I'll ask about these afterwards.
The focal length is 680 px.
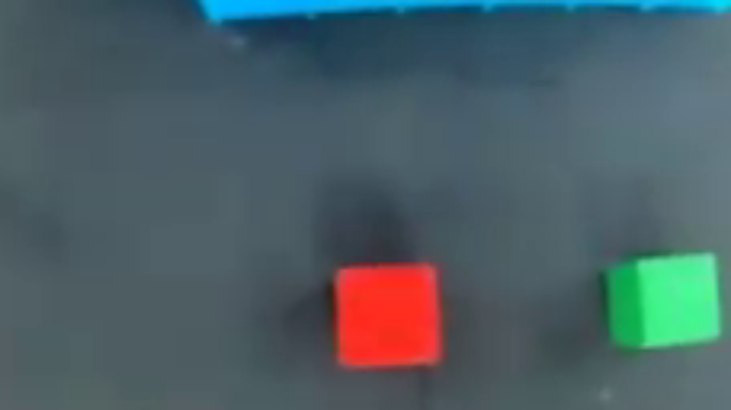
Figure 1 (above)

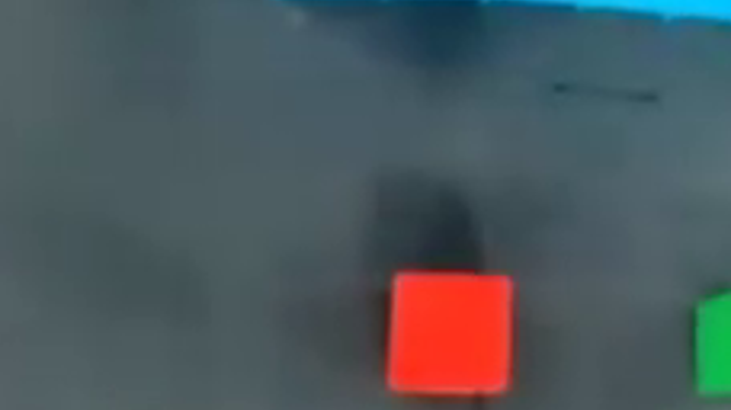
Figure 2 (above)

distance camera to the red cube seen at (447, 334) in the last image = 16.9 cm
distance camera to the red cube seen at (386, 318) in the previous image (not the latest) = 20.8 cm
